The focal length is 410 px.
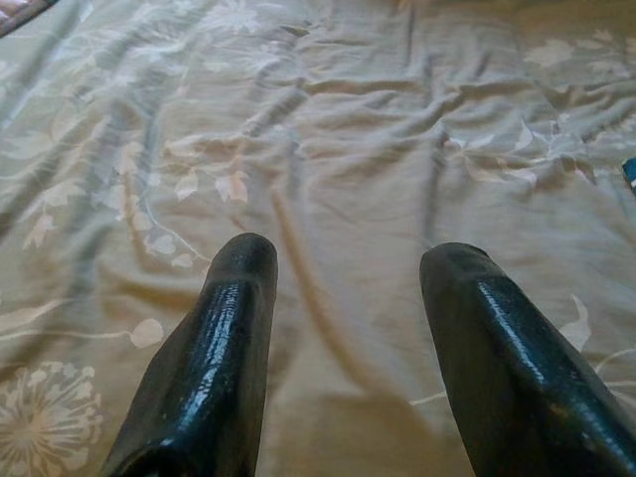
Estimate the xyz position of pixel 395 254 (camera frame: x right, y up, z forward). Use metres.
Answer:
(0.059, -0.012, 0.305)

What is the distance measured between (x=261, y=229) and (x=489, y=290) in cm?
25.9

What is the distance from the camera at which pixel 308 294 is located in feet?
0.938

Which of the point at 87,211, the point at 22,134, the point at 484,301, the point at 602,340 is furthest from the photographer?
the point at 22,134

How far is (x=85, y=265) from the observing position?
0.296m

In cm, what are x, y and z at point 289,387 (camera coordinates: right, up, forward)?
(-1.8, -9.4, 25.4)

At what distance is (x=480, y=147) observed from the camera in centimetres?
38.3

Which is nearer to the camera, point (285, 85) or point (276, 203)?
point (276, 203)

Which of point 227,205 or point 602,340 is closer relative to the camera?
point 602,340

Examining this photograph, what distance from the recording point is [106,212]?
325 mm

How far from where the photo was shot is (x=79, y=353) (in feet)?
0.857

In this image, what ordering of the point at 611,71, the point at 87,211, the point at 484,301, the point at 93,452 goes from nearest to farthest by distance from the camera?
1. the point at 484,301
2. the point at 93,452
3. the point at 87,211
4. the point at 611,71

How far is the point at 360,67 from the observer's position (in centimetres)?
46.1

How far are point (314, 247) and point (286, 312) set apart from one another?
5.7cm

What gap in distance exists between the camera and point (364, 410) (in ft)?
0.808

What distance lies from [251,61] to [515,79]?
0.305 metres

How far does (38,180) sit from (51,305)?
12.7cm

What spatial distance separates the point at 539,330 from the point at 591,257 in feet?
0.988

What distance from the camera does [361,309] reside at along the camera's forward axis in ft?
0.916

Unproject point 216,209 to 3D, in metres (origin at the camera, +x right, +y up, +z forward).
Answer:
(-0.083, 0.025, 0.329)

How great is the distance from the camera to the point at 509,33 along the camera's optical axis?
20.30 inches

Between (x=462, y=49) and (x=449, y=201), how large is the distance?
0.262 metres

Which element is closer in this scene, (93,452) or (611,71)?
(93,452)
